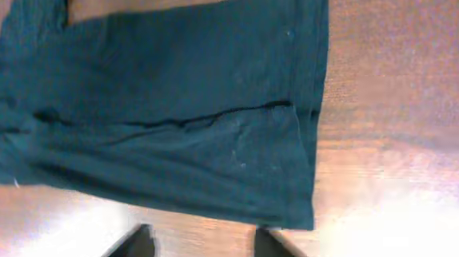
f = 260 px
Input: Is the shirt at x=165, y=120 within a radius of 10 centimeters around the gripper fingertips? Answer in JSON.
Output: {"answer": false}
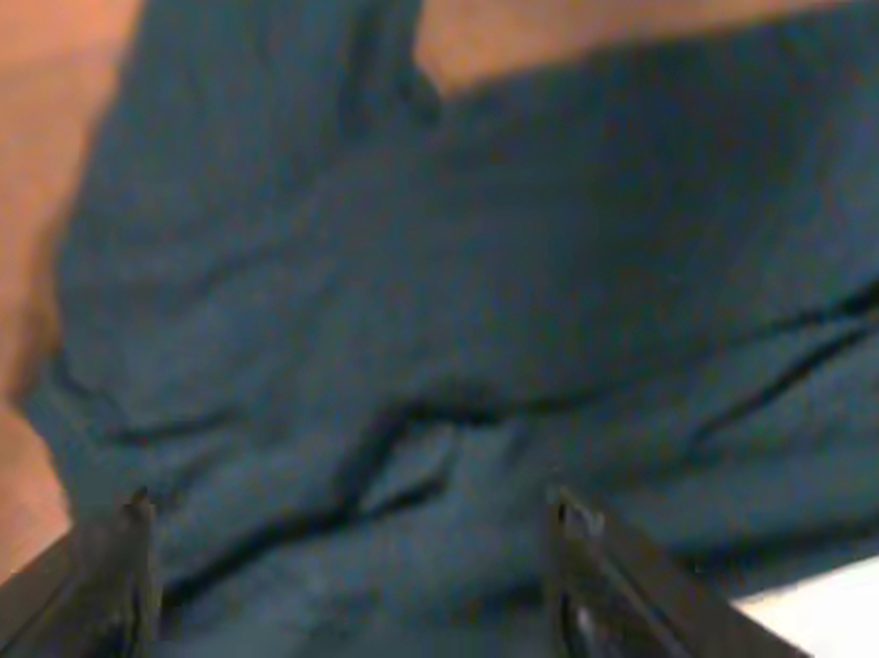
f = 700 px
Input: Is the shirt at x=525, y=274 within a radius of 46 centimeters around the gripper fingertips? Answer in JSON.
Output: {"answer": true}
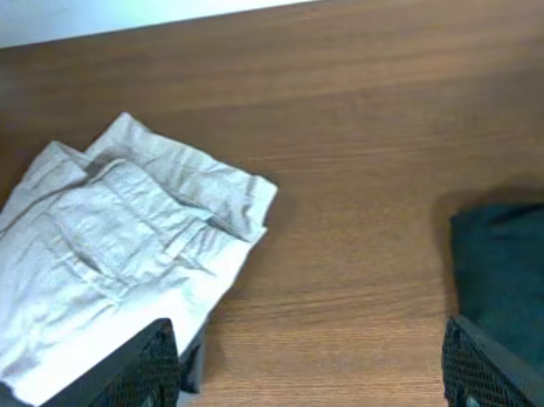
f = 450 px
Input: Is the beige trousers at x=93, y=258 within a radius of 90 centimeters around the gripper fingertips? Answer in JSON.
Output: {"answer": true}
